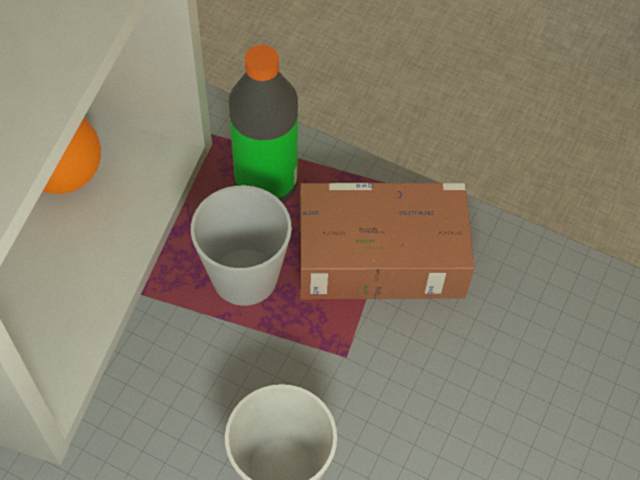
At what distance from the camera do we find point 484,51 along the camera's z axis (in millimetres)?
2229

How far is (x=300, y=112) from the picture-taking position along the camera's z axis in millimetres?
2133

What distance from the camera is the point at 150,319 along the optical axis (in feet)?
3.26

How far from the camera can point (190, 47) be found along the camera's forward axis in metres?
0.95

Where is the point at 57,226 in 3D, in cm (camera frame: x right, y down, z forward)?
(-25.8, -1.3, 102.4)

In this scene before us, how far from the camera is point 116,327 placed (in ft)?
3.18

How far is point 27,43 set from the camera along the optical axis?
0.76 m

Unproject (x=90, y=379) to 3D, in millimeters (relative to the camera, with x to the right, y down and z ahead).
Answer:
(-207, 126, 942)

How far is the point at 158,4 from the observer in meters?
0.91

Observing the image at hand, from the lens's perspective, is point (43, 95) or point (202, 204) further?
point (202, 204)

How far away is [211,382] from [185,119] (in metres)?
0.27

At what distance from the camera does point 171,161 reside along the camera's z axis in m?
1.07

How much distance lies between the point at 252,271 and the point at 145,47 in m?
0.23

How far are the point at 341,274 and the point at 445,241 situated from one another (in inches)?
4.03

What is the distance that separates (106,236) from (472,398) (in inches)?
15.12

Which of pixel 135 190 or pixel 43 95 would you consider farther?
pixel 135 190

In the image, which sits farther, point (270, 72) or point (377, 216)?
point (377, 216)

